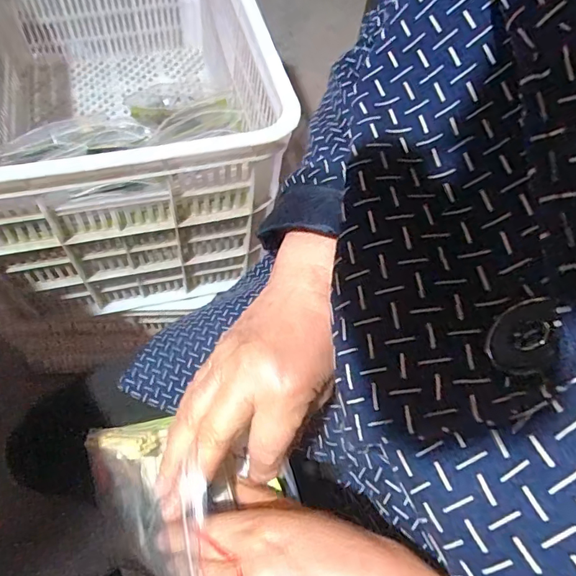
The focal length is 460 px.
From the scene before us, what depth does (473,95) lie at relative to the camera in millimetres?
180

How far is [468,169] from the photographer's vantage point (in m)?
0.176

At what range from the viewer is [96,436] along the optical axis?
383 mm

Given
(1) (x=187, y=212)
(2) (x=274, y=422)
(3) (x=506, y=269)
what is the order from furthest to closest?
(1) (x=187, y=212) > (2) (x=274, y=422) > (3) (x=506, y=269)

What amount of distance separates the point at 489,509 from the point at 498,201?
9.7 cm

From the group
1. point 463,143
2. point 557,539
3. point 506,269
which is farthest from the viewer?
point 463,143

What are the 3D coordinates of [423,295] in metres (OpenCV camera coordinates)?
(0.045, 0.002, 0.163)

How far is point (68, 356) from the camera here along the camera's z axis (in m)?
0.876

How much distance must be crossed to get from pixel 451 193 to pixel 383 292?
0.151 ft

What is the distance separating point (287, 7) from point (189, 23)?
0.837m

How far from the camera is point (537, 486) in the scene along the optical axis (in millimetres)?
133

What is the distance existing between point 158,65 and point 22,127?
299mm

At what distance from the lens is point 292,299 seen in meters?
0.276

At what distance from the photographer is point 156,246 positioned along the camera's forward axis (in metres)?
0.563

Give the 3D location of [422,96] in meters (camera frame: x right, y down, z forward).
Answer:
(0.054, -0.079, 0.193)

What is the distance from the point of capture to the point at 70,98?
84.3 centimetres

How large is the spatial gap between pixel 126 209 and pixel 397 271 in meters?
0.396

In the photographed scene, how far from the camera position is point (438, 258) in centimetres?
16.5

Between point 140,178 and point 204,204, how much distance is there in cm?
9.4

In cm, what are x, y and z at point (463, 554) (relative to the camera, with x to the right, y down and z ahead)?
(5.1, 7.8, 14.5)

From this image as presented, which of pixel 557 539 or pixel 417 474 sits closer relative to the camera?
pixel 557 539

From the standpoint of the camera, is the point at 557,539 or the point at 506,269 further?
the point at 506,269

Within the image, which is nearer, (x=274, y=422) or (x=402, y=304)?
(x=402, y=304)
